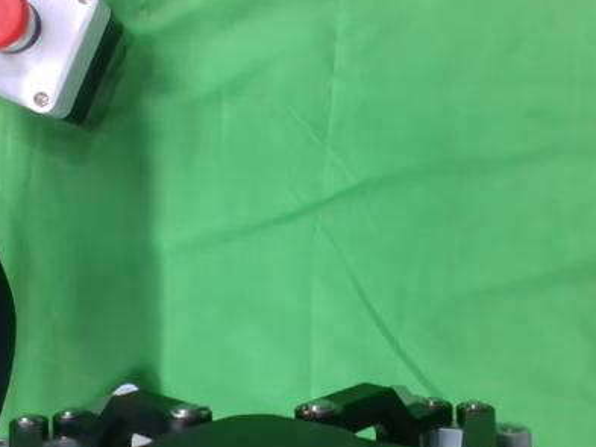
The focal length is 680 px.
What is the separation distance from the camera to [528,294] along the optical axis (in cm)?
43.8

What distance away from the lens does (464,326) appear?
43.6 cm

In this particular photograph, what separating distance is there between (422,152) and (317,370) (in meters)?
0.15

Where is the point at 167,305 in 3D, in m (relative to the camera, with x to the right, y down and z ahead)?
(-0.081, 0.051, 0.423)

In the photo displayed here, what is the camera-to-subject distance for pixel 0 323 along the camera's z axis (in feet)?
1.11

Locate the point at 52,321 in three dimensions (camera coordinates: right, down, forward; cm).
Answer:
(-15.2, 6.1, 41.9)

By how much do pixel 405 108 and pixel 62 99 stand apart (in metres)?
0.20

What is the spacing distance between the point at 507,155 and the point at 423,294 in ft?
0.33

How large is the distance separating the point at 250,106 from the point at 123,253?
121 millimetres

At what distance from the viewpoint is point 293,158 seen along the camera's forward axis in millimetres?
425

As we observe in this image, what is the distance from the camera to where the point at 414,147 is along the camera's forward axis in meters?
0.43

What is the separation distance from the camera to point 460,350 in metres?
0.44

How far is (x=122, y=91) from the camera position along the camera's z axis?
1.364 ft

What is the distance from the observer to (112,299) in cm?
42.1

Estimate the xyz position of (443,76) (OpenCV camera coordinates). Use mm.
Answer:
(91, -92, 430)

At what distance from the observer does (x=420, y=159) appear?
431 millimetres

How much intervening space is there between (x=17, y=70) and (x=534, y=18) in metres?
0.31

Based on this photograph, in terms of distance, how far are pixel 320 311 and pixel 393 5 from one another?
196 mm
